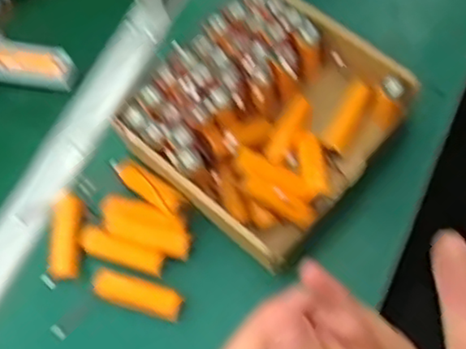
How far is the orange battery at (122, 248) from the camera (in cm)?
55.5
